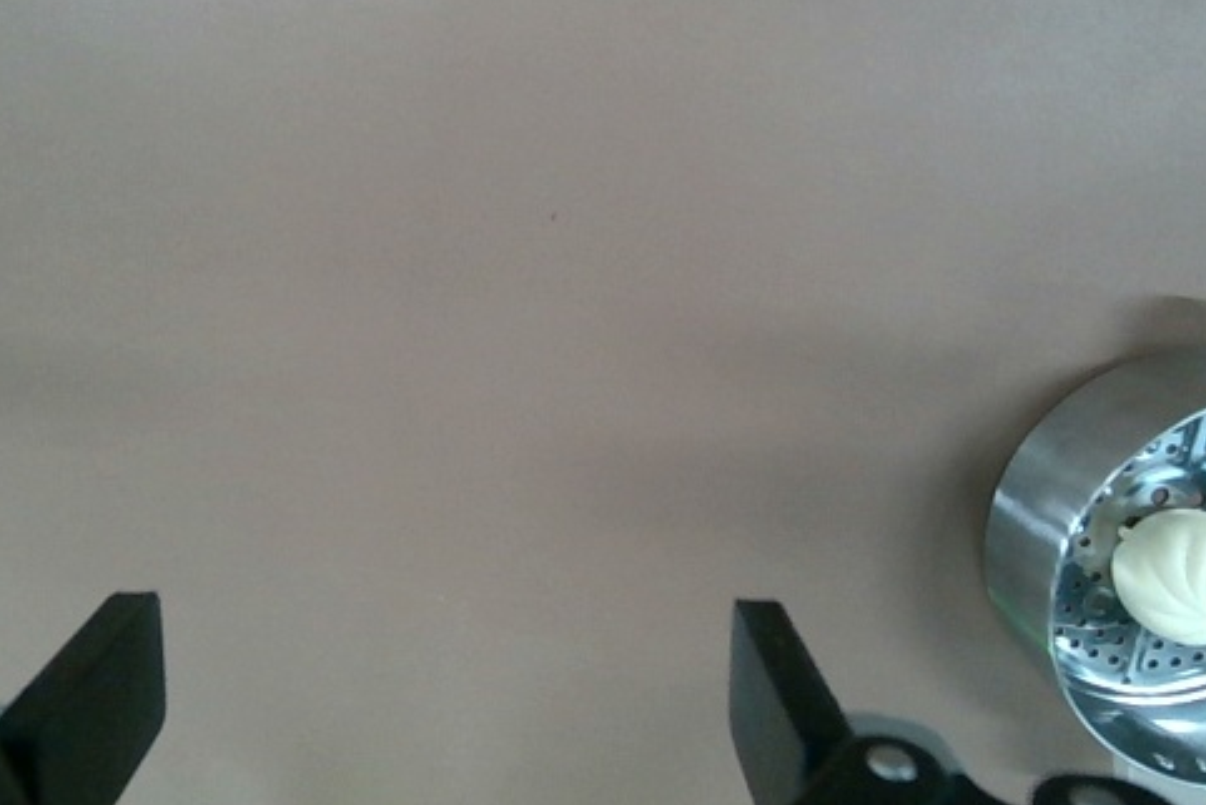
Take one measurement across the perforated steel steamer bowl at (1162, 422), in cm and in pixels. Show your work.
True size ≈ 24.4 cm
Edges: (1150, 357), (1150, 771)
Size in pixels = 771 - 357 = 414 px
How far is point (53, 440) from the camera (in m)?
0.580
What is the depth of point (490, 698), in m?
0.617
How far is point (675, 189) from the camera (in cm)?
54.9
